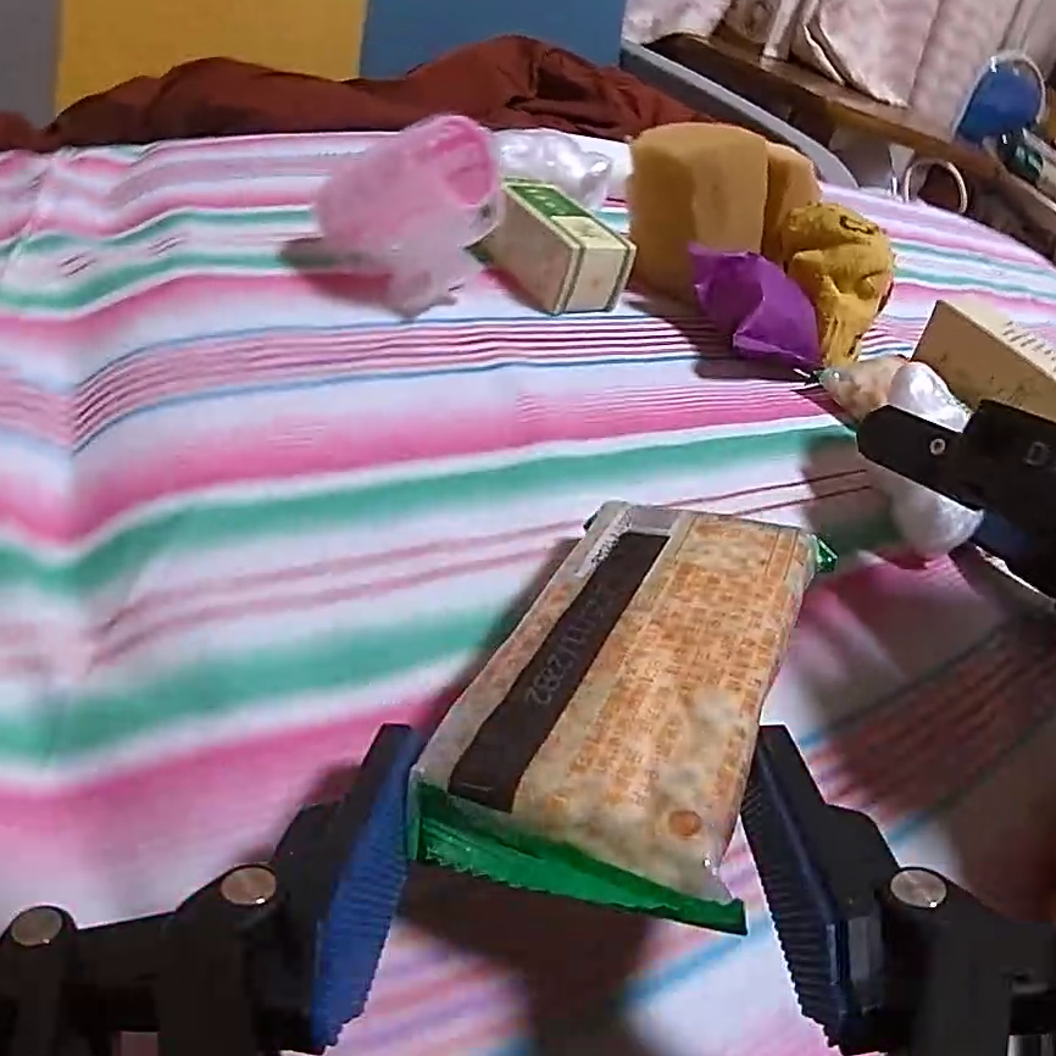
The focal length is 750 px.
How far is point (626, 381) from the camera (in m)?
0.249
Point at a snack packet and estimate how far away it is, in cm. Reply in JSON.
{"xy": [588, 767], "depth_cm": 10.7}
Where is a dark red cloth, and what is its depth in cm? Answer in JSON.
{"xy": [513, 84], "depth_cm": 54.1}
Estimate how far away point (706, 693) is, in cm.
12.0
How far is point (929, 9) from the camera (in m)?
1.147
